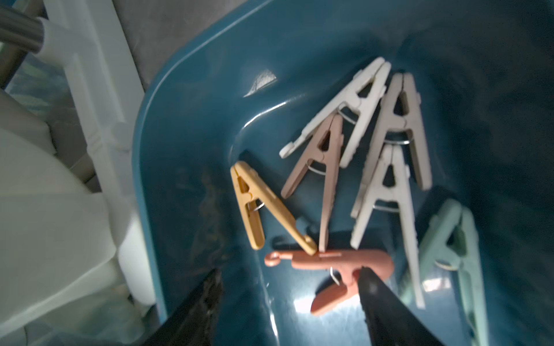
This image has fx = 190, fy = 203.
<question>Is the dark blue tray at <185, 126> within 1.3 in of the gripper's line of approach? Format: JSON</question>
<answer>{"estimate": false}</answer>
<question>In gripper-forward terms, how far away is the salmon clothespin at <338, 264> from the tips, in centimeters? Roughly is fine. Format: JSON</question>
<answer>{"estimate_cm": 2}</answer>
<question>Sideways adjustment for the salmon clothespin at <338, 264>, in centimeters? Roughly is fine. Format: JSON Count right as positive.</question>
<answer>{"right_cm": 3}</answer>
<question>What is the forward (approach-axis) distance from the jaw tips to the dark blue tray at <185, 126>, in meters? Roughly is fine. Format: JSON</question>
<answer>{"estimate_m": 0.05}</answer>
